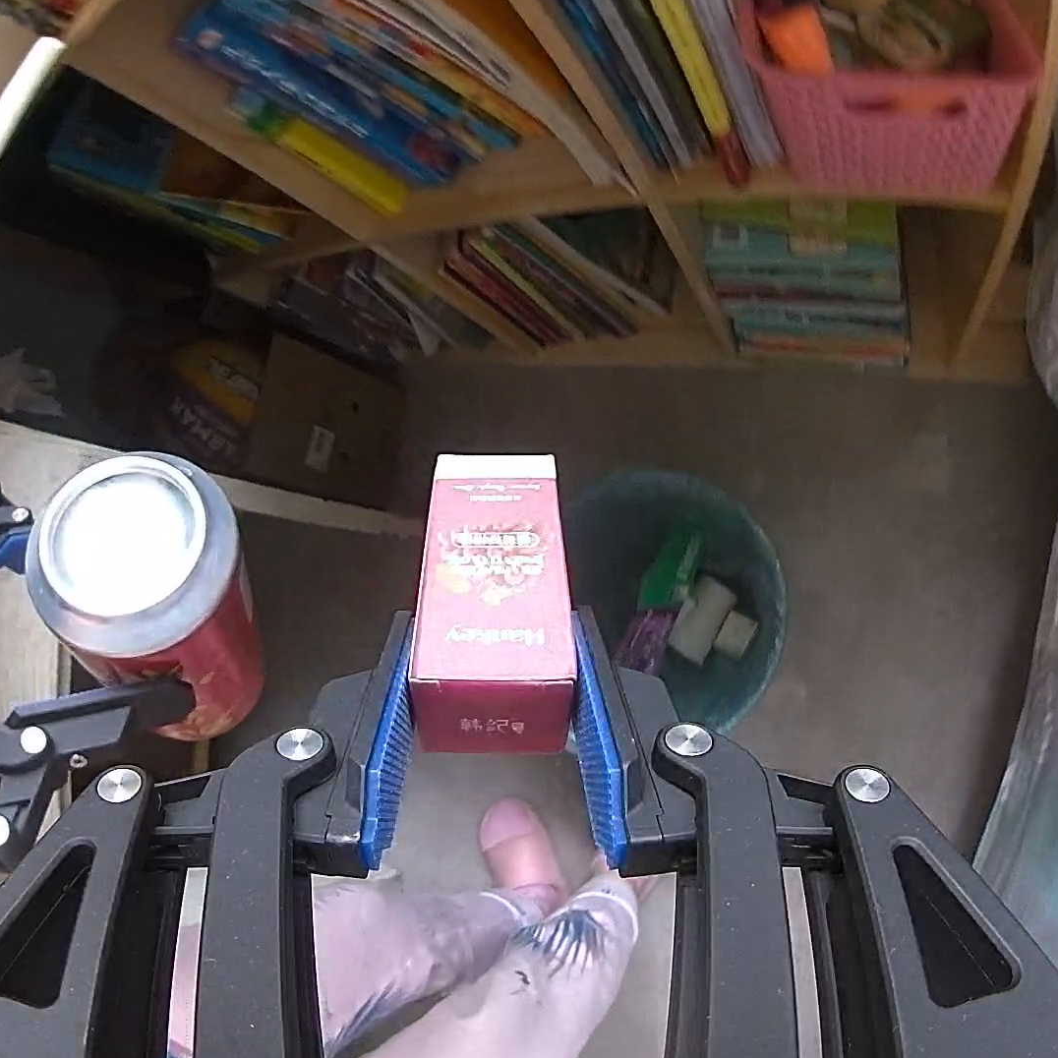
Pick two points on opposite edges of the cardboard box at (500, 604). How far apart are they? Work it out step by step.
Physical size ≈ 2.9 cm
Edge pixels: (418, 604), (569, 604)
Size in pixels = 569 - 418 = 151 px
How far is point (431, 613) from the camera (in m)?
0.112
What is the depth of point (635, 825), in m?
0.068
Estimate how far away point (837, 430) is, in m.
0.663
